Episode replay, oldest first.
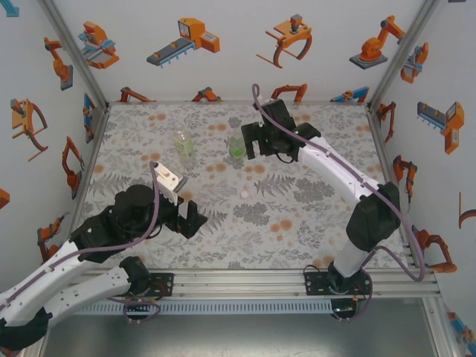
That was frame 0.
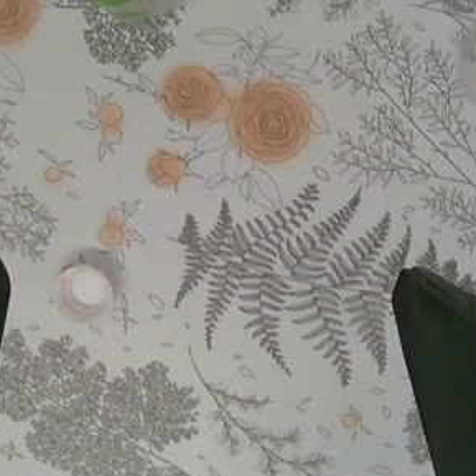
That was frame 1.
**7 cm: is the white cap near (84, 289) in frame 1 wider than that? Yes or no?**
No

